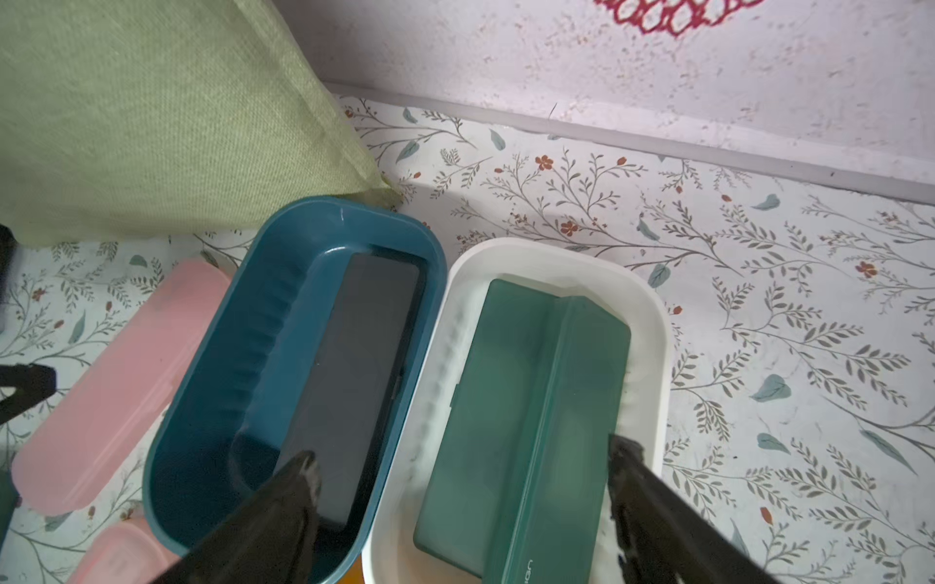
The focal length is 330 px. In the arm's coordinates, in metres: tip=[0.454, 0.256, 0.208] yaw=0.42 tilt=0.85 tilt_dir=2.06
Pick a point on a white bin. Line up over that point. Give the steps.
White bin: at (653, 322)
Spot straight below the gripper: (482, 444)
Error right in the picture: about 0.126 m
Error up in the picture: about 0.078 m
Picture right, in the arm's axes = (cos(yaw), sin(yaw)) = (cos(0.42), sin(0.42)) = (0.913, 0.408)
Picture up, in the arm's axes = (-sin(yaw), cos(yaw)) = (-0.408, 0.913)
Move = error right * picture right + error up * picture up = 0.126 * (0.913, 0.408) + 0.078 * (-0.408, 0.913) = (0.083, 0.123) m
Target = tip + move = (0.454, 0.256) + (0.083, 0.123) = (0.537, 0.379) m
Length of the move = sqrt(0.083^2 + 0.123^2) = 0.148 m
Lined up already (within 0.02 m)? 0.148 >= 0.02, so no
